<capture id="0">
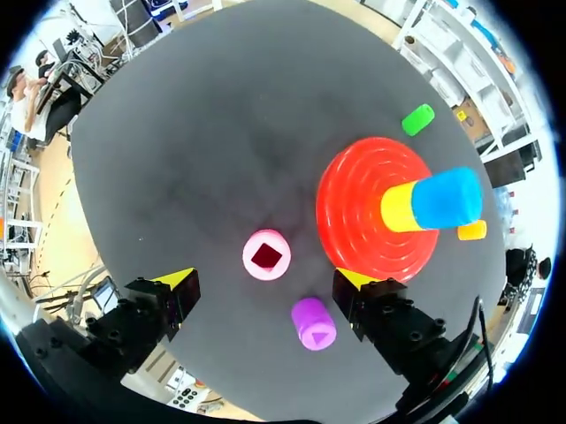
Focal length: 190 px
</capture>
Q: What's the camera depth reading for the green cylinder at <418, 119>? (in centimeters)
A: 17.1cm
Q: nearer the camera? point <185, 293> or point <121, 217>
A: point <185, 293>
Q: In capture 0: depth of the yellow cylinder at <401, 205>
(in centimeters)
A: 13.1cm
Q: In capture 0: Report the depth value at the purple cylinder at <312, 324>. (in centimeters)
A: 12.4cm
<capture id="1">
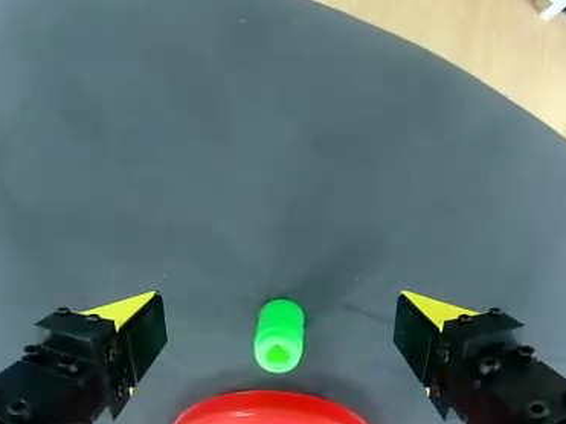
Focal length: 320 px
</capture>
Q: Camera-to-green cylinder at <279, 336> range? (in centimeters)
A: 15.0cm
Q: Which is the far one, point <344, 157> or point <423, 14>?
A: point <423, 14>
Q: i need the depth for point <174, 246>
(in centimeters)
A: 20.0cm
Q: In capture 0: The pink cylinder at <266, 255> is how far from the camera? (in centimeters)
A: 12.8cm
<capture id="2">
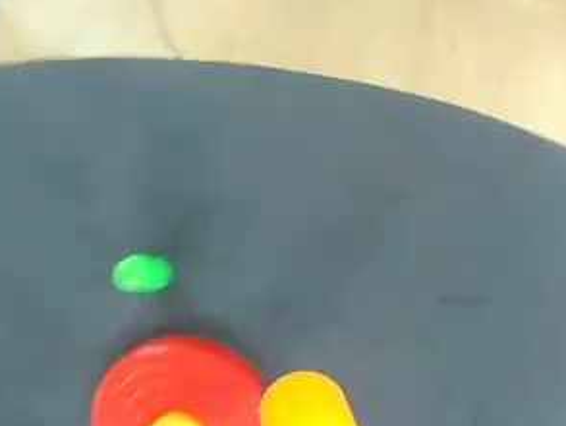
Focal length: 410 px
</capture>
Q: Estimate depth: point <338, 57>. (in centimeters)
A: 118.0cm
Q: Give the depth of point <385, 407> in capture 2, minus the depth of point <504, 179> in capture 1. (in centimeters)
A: 12.2cm
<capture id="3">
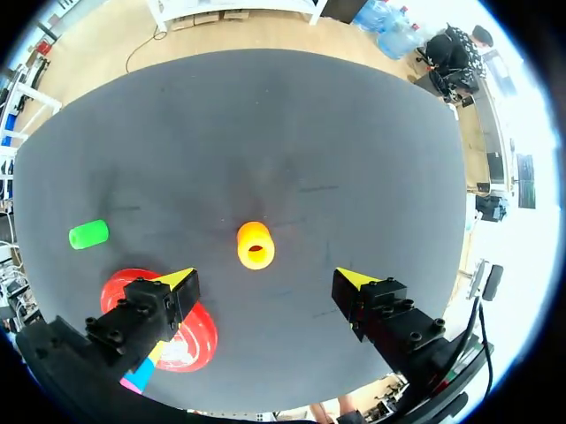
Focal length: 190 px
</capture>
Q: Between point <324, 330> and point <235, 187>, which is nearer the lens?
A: point <235, 187>
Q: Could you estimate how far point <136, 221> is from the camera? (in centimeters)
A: 17.0cm
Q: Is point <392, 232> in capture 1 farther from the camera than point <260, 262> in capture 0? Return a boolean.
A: true
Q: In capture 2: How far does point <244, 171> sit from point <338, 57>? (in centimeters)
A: 94.9cm
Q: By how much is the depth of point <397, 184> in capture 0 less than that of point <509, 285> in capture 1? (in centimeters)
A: 3.1cm
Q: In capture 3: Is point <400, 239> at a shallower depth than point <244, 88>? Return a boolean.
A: false
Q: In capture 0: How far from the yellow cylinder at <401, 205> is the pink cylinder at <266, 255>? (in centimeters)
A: 11.9cm
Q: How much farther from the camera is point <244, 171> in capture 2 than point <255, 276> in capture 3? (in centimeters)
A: 16.8cm
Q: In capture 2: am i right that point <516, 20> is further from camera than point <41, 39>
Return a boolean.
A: false
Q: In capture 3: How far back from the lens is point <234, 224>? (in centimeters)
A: 18.8cm
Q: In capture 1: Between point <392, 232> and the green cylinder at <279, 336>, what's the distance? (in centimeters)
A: 9.8cm
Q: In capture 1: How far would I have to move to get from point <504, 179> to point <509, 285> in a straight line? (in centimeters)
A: 8.1cm
